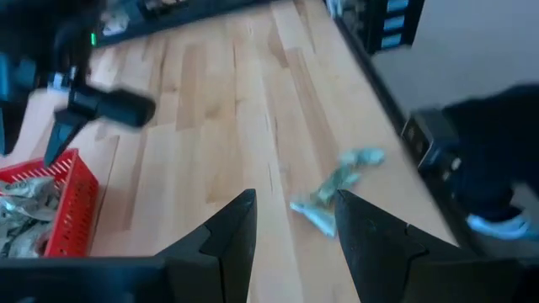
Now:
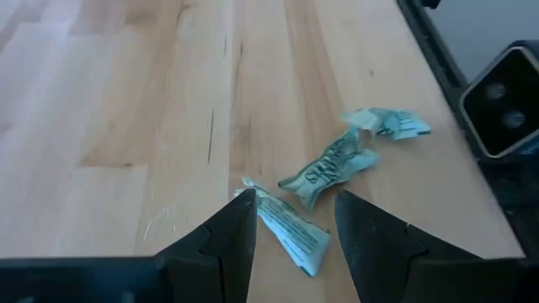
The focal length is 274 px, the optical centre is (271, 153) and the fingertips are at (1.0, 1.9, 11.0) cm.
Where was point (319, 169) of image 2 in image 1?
[329, 185]
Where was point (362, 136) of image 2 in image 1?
[349, 166]
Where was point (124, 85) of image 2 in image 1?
[216, 156]
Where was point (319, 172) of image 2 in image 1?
[329, 186]
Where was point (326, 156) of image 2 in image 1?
[331, 178]
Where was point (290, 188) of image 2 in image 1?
[316, 197]
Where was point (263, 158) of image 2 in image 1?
[300, 185]
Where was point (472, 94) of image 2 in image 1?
[404, 134]
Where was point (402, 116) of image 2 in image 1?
[369, 152]
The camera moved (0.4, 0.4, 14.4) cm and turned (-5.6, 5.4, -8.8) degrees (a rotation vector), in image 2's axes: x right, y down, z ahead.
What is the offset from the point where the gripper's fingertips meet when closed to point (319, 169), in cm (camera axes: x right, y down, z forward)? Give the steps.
Match in image 1: (329, 185)
Lens distortion: small
Without the rotation = (329, 185) rotated by (5.6, -5.4, 8.8) degrees = (299, 164)
Parallax in x = 299 - 319 = -20 px
Pixels from centre = 299 - 271 = 28 px
Depth = (focal length × move right - pixels from centre × move ahead) / parallax = (274 × 0.4 - 28 × 14.4) / (-20) = (109.6 - 403.2) / (-20) = -293.6 / (-20) = 14.7 cm
Right of the camera = (x - centre x) × depth / focal length = (319 - 271) × 14.7 / 274 = 2.6 cm
Down from the camera = (y - centre y) × depth / focal length = (169 - 153) × 14.7 / 274 = 0.9 cm
From the fingertips = (right, down, depth) - fingertips = (2.6, 0.9, 14.7) - (1.0, 1.9, 11.0) = (1.6, -1.0, 3.7) cm
Would closing now pinch that exact spot? no
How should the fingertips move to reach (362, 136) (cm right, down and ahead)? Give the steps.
Match in image 1: (349, 166)
Lens distortion: small
Without the rotation = (349, 166) rotated by (5.6, -5.4, 8.8) degrees = (321, 149)
Parallax in x = 321 - 362 = -41 px
Pixels from centre = 321 - 271 = 50 px
Depth = (focal length × move right - pixels from centre × move ahead) / parallax = (274 × 0.4 - 50 × 14.4) / (-41) = (109.6 - 720) / (-41) = -610.4 / (-41) = 14.9 cm
Right of the camera = (x - centre x) × depth / focal length = (362 - 271) × 14.9 / 274 = 4.9 cm
Down from the camera = (y - centre y) × depth / focal length = (136 - 153) × 14.9 / 274 = -0.9 cm
From the fingertips = (right, down, depth) - fingertips = (4.9, -0.9, 14.9) - (1.0, 1.9, 11.0) = (3.9, -2.8, 3.9) cm
Would closing now pinch that exact spot? no
